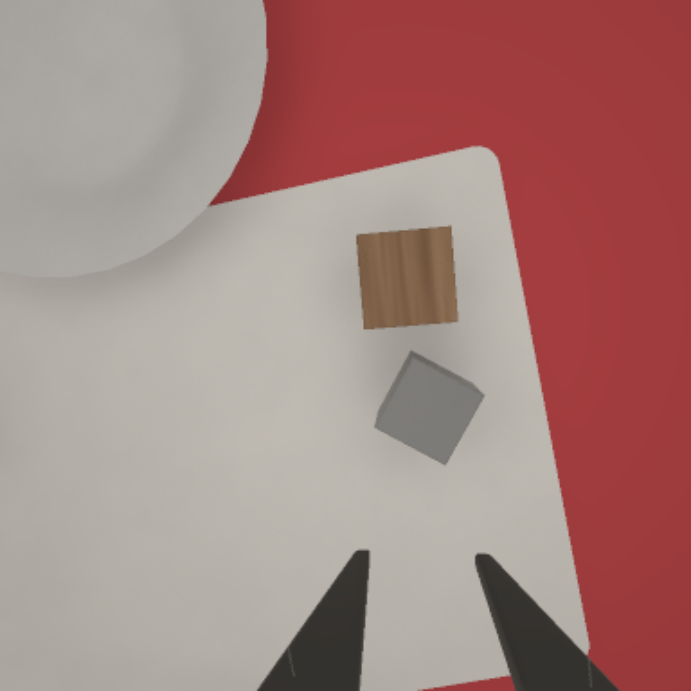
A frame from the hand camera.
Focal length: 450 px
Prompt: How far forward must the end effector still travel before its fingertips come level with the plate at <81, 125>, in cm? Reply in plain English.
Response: Along the tool axis, the plate at <81, 125> sits beyond the tool tip by 11.2 cm.

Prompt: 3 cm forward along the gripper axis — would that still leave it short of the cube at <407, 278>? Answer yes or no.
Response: Yes.

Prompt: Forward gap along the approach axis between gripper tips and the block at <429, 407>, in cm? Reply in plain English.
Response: The gripper's remaining advance to be level with the block at <429, 407> is 7.6 cm.

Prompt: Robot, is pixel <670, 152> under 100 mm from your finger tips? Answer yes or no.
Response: No.

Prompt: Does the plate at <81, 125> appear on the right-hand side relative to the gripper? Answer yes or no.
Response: No.

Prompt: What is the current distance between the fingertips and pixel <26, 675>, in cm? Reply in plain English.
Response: The gap from the gripper tips to pixel <26, 675> is around 26.8 cm.

